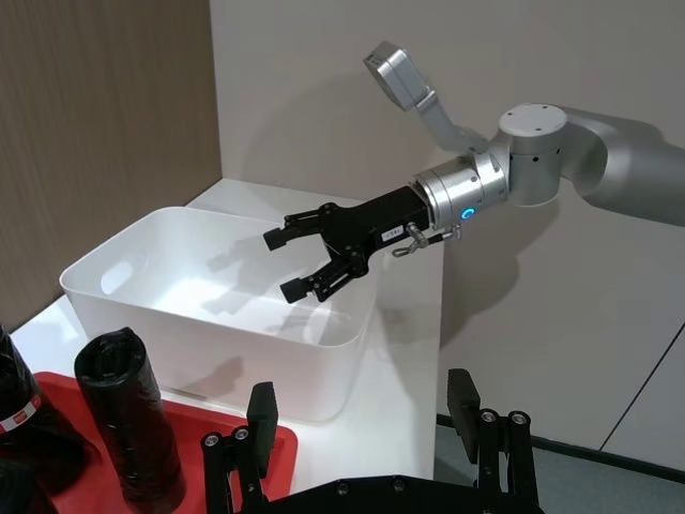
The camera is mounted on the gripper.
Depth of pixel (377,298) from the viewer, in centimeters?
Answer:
About 59.6 cm from the camera.
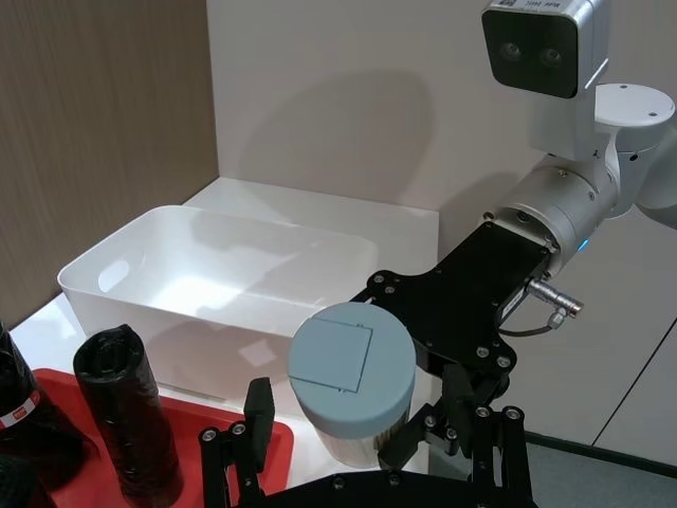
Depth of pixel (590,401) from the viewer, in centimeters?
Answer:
About 102.8 cm from the camera.
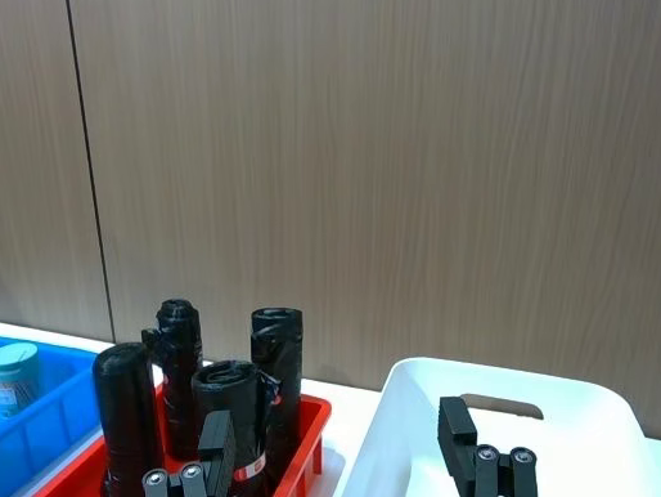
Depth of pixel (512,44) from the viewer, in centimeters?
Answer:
About 48.4 cm from the camera.
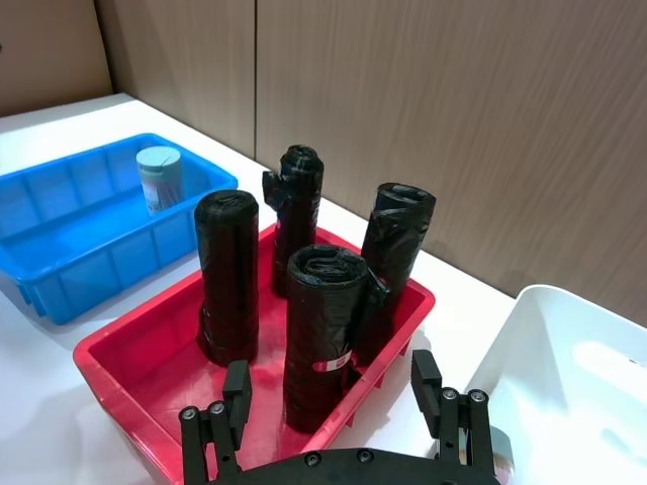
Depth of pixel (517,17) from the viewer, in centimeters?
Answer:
About 34.9 cm from the camera.
